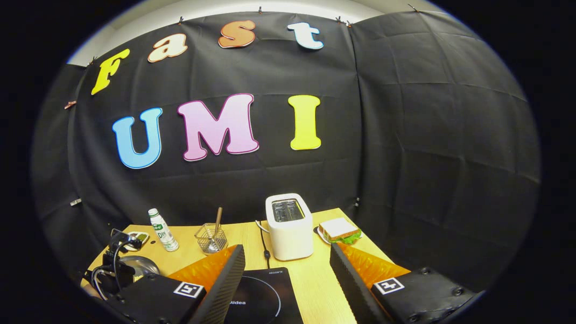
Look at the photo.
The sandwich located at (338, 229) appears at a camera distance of 51.3 centimeters.
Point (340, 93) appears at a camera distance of 87.5 centimeters.
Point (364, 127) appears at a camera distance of 93.0 centimeters.
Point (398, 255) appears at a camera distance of 70.7 centimeters.
